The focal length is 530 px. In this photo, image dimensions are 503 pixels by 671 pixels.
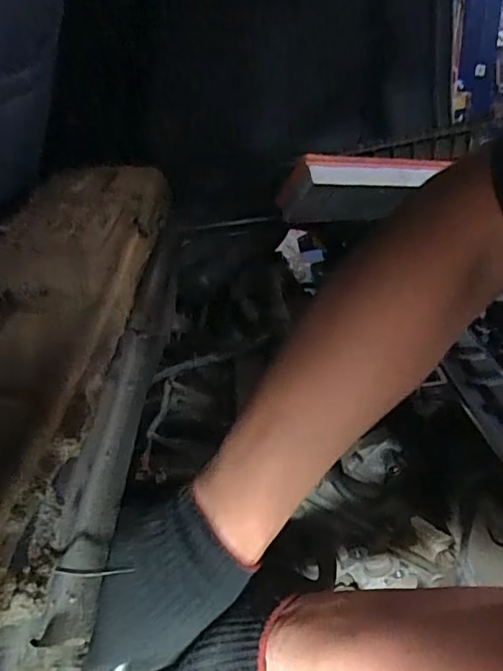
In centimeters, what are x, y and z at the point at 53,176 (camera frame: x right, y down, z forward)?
(-26.2, -21.2, 75.7)

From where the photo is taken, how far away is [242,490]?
0.314 meters

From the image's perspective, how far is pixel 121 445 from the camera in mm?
403

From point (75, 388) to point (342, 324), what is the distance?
6.05 inches

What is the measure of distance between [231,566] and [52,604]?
99mm

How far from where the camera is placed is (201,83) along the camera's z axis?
0.684 meters

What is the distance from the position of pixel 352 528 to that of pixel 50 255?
34.1cm

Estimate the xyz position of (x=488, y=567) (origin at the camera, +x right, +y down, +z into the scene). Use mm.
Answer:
(221, 216, 457)

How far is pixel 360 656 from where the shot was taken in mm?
234

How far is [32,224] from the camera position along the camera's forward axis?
1.627ft

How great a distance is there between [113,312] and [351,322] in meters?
0.197

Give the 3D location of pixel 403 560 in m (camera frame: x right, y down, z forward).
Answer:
(0.141, 0.209, 0.465)

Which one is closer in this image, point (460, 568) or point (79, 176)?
point (460, 568)

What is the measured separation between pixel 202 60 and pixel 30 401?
509 mm

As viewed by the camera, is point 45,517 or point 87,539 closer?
point 45,517

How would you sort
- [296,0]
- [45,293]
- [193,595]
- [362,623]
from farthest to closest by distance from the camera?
[296,0] → [45,293] → [193,595] → [362,623]

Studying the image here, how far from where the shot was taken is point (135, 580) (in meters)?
0.310

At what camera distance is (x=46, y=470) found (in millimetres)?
258

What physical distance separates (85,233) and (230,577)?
33.6cm

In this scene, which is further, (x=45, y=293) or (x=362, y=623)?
(x=45, y=293)

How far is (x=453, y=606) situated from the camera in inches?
8.95

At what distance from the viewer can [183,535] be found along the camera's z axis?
32.6 cm

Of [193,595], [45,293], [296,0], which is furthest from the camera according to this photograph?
[296,0]
